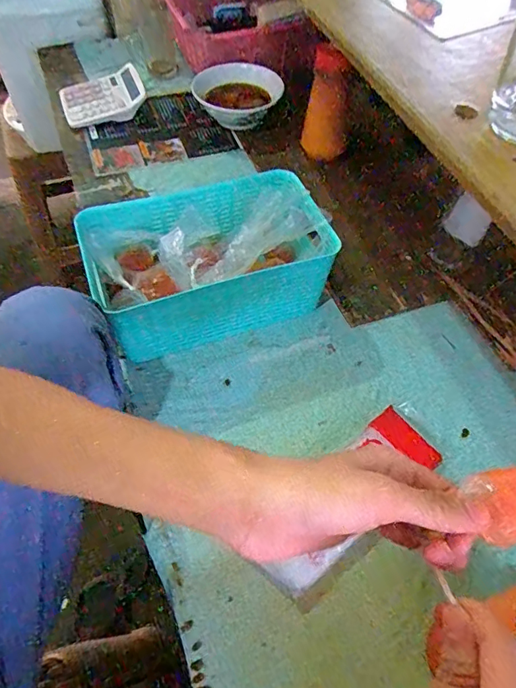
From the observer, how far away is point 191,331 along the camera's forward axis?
1.845ft

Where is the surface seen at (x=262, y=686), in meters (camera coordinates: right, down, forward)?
(0.004, 0.288, 0.406)

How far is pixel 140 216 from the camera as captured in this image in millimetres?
589

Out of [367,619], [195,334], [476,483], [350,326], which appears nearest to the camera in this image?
[476,483]

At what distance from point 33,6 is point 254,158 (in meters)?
0.800

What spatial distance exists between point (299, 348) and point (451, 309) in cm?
21.8

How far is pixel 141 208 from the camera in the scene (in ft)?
1.921

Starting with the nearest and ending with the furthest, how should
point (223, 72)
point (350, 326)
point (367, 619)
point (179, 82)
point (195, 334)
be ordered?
1. point (367, 619)
2. point (195, 334)
3. point (350, 326)
4. point (223, 72)
5. point (179, 82)

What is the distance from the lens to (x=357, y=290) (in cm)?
64.8

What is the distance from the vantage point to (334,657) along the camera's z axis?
1.355 feet

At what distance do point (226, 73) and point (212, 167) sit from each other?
0.209 meters

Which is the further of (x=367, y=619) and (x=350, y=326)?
(x=350, y=326)

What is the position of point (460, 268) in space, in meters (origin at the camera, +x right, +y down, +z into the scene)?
(0.281, -0.105, 0.668)

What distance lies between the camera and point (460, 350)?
0.614 metres

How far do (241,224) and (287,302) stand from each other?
113 millimetres

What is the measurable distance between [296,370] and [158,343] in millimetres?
168

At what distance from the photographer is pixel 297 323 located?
616 mm

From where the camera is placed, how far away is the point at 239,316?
580 mm

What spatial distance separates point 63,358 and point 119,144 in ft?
1.931

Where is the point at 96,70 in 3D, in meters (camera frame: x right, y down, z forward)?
(-0.423, -0.714, 1.261)

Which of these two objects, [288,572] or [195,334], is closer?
[288,572]

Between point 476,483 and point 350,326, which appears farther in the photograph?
point 350,326

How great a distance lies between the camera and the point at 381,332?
626 mm
